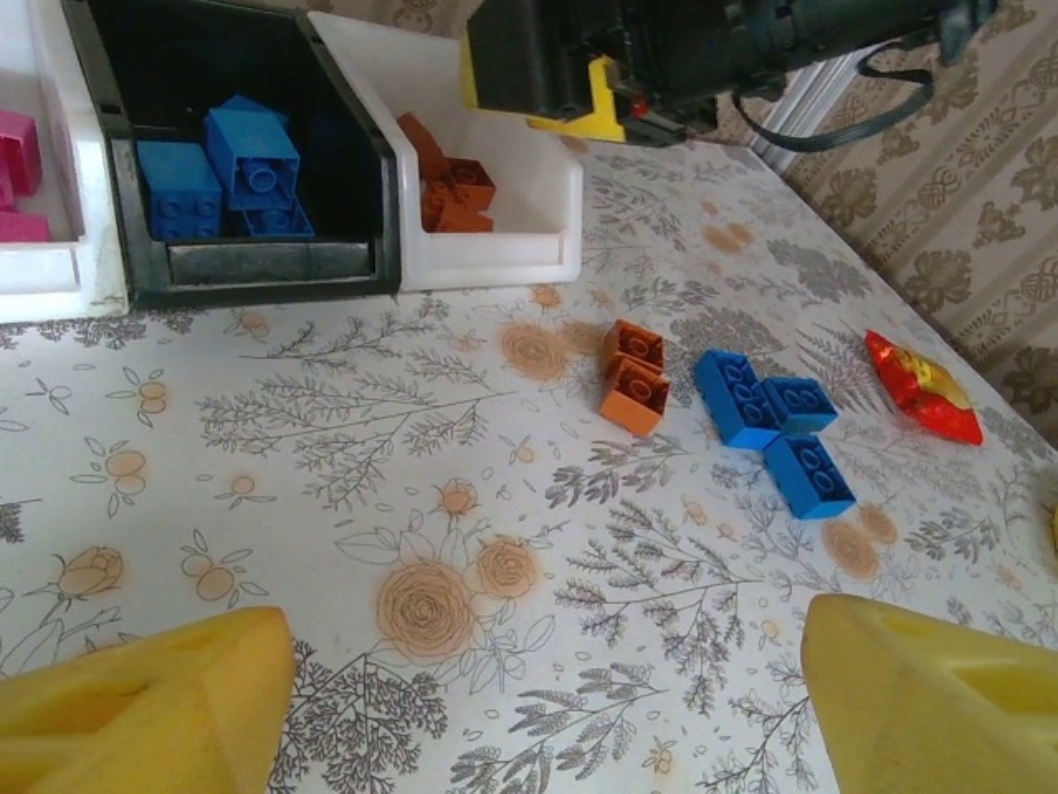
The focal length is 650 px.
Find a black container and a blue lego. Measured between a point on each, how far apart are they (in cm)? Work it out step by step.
Black container: at (162, 62), depth ≈ 34.5 cm
Blue lego: at (805, 475), depth ≈ 37.0 cm
Difference across the image ≈ 42.3 cm
Depth difference = 37.0 - 34.5 = 2.5 cm
Total distance = √(difference across the image² + depth difference²) = √(42.3² + 2.5²) = 42.4 cm
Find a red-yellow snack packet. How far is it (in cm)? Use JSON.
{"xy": [916, 381], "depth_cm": 50.2}
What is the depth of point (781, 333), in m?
0.514
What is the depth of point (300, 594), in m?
0.240
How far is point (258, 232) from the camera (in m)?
0.328
